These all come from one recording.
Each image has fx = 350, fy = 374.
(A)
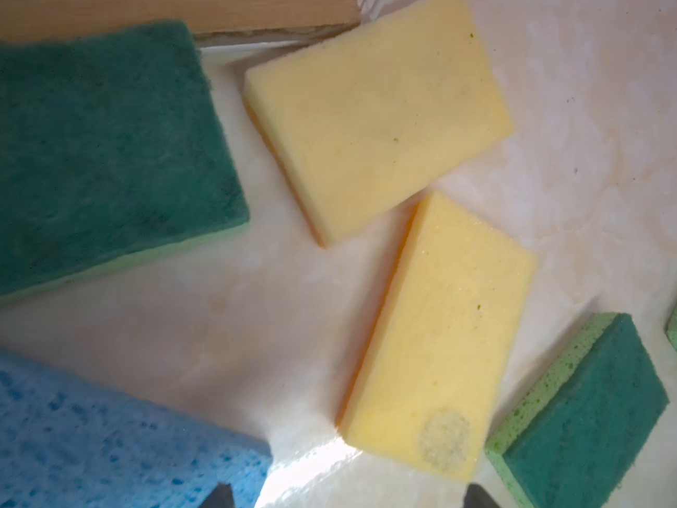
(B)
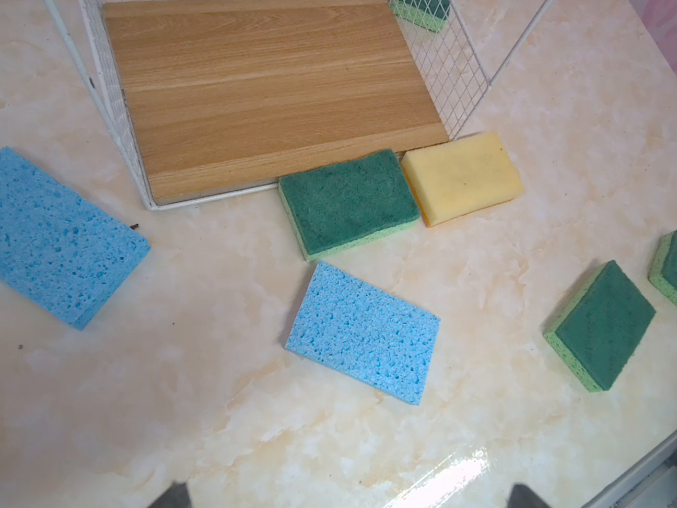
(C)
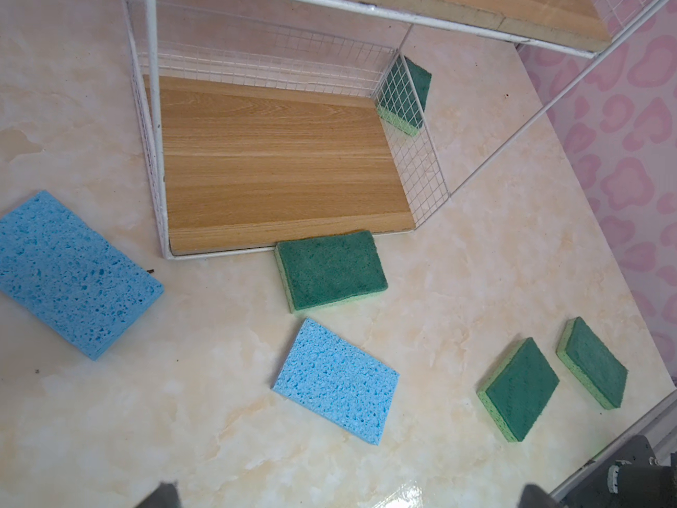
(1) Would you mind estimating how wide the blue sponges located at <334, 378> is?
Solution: 0.075 meters
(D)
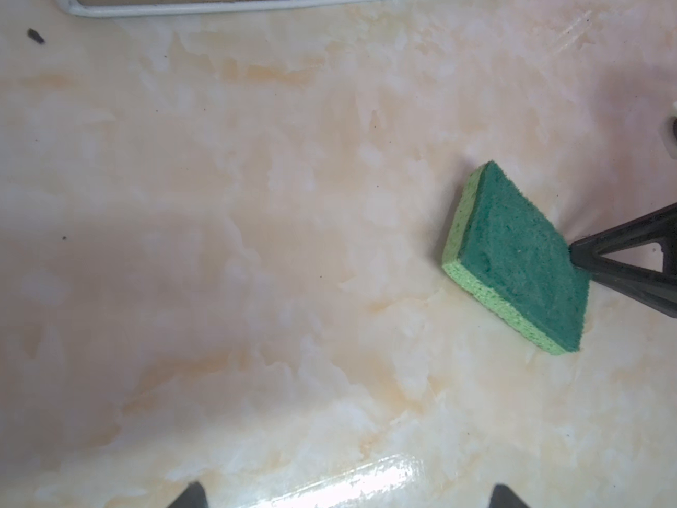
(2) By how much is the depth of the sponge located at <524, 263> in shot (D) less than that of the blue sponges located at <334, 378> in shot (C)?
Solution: 0.126 meters
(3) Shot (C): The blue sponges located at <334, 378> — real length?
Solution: 0.119 meters
